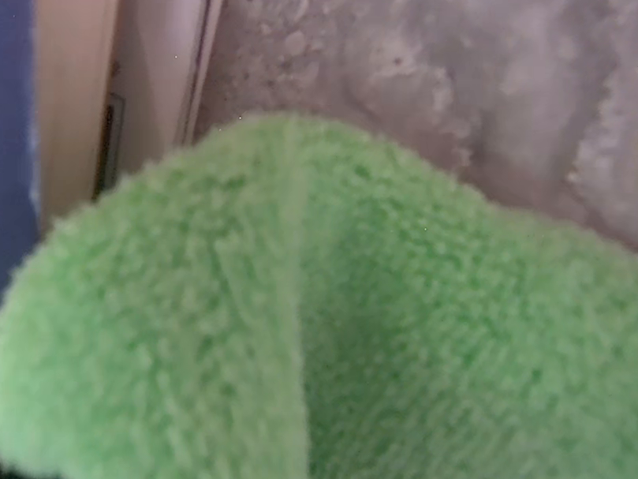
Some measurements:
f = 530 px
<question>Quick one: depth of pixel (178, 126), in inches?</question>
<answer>4.1in</answer>
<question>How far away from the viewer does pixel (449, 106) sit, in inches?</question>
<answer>3.8in</answer>
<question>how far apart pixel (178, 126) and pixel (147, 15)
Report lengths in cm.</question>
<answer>2.0cm</answer>
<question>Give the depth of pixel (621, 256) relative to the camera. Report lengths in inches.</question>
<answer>3.9in</answer>
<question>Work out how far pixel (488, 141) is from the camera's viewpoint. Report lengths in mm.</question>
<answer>97mm</answer>
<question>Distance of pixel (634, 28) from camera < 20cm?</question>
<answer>yes</answer>
